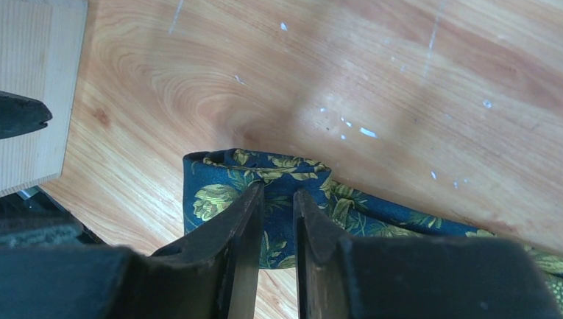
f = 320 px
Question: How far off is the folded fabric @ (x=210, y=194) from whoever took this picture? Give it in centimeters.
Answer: It's roughly 15.3 centimeters from the lens.

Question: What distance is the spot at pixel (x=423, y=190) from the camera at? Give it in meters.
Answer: Estimated at 0.158 meters.

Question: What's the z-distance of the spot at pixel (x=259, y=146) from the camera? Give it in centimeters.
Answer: Maybe 19.1 centimeters.

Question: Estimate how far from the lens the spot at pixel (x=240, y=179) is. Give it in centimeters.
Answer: I'd say 14.9 centimeters.

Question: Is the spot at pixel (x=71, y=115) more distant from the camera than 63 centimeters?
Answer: no

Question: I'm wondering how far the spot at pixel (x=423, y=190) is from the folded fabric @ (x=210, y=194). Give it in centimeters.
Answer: Roughly 10.6 centimeters.

